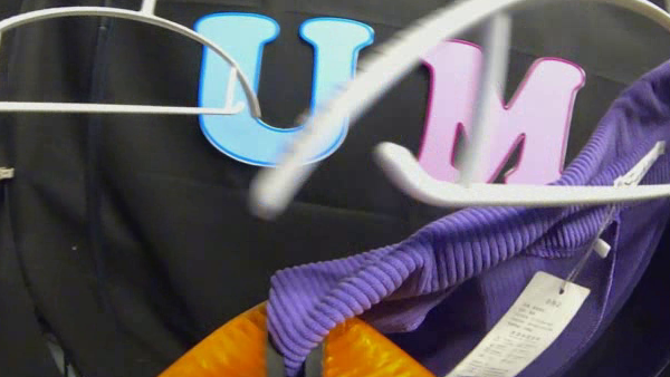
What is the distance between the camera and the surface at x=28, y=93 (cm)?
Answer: Around 52.6 centimeters.
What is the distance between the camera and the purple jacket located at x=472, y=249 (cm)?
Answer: Around 13.5 centimeters.
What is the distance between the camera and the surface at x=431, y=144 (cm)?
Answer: Around 58.1 centimeters.
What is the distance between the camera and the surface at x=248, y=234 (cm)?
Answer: Around 64.3 centimeters.
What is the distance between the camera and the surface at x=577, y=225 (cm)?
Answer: Around 15.3 centimeters.
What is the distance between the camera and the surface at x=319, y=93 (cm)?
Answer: Around 56.9 centimeters.
